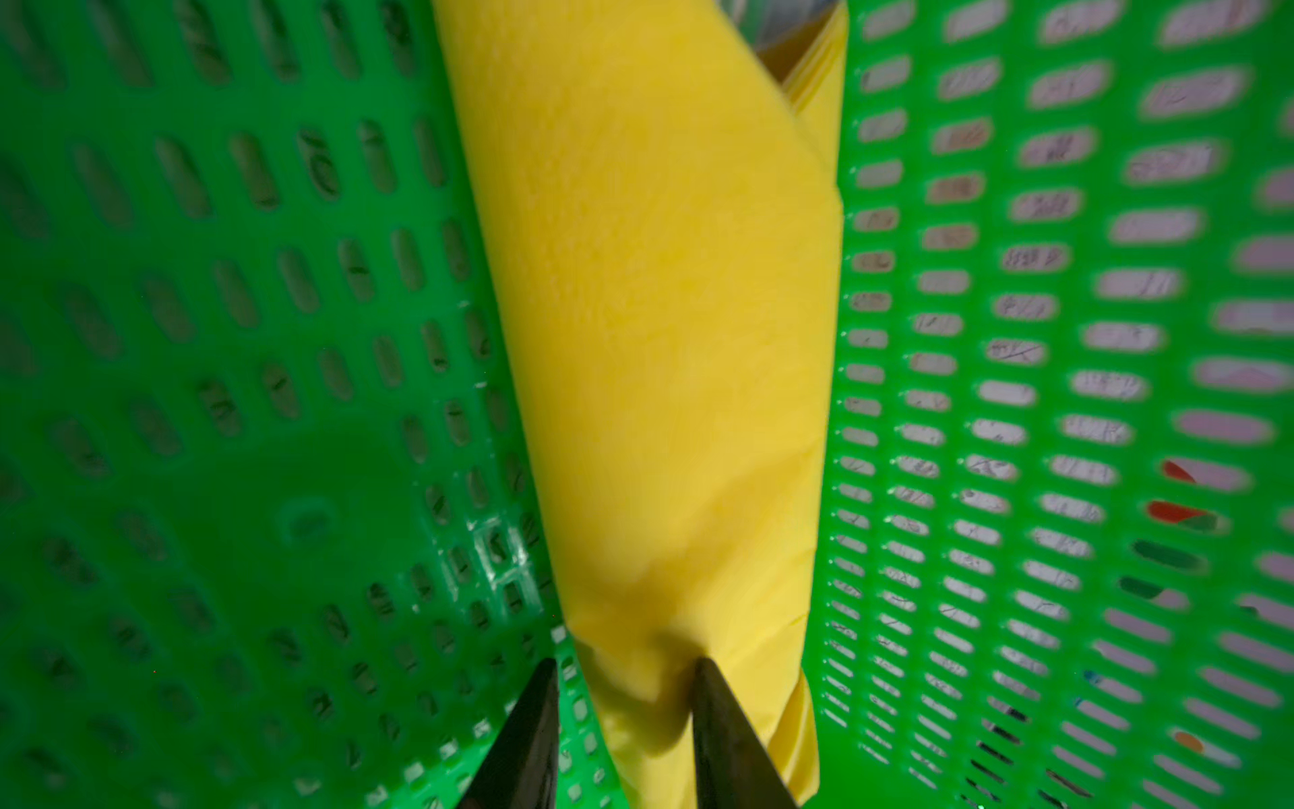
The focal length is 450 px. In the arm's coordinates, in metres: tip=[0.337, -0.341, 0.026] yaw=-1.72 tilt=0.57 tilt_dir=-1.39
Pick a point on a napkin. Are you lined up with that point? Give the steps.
Napkin: at (652, 315)
Where the gripper would land: (624, 687)
Error right in the picture ≈ -0.001 m
Error up in the picture ≈ 0.072 m
Picture right, in the arm's axes = (cos(yaw), sin(yaw)) = (cos(-1.72), sin(-1.72)) = (-0.149, -0.989)
Picture up, in the arm's axes = (-sin(yaw), cos(yaw)) = (0.989, -0.149)
Move = error right * picture right + error up * picture up = -0.001 * (-0.149, -0.989) + 0.072 * (0.989, -0.149) = (0.071, -0.010) m
Goal = tip + move = (0.337, -0.341) + (0.071, -0.010) = (0.408, -0.351) m
Length of the move = sqrt(0.071^2 + (-0.010)^2) = 0.072 m
Lined up (within 0.02 m)? 0.072 >= 0.02, so no
